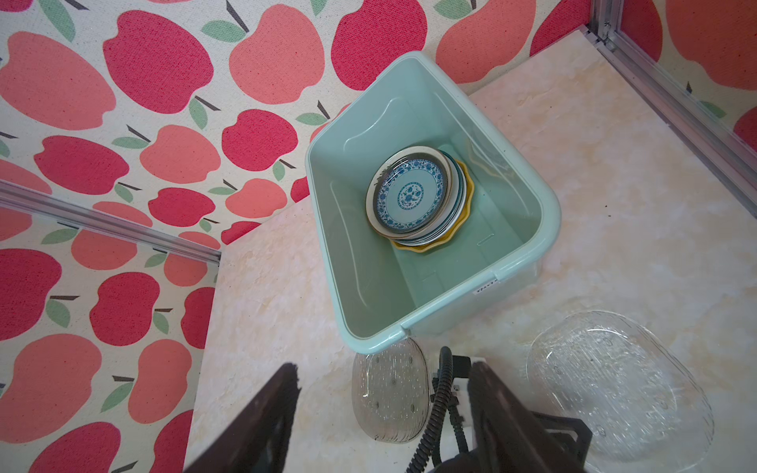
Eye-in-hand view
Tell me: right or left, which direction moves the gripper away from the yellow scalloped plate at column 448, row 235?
left
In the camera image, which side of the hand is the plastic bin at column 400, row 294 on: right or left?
right
